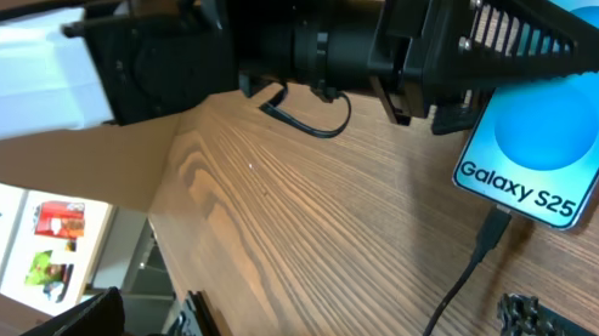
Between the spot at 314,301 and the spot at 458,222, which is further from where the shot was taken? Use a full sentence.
Comparing the spot at 314,301 and the spot at 458,222, the more distant object is the spot at 314,301.

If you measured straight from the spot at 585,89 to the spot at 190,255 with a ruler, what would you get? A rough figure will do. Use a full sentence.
Between the spot at 585,89 and the spot at 190,255, the distance is 23 inches.

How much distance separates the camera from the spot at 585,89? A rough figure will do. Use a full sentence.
The spot at 585,89 has a depth from the camera of 8 inches.

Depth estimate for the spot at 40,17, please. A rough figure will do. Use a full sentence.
The spot at 40,17 appears at a camera distance of 8 inches.

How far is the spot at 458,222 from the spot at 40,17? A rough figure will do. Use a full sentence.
Going straight from the spot at 458,222 to the spot at 40,17 covers 11 inches.

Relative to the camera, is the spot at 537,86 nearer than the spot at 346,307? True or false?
True

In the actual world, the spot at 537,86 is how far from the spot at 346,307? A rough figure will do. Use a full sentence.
Taking depth into account, the spot at 537,86 and the spot at 346,307 are 9 inches apart.

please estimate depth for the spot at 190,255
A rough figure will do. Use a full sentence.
The range from the camera to the spot at 190,255 is 25 inches.

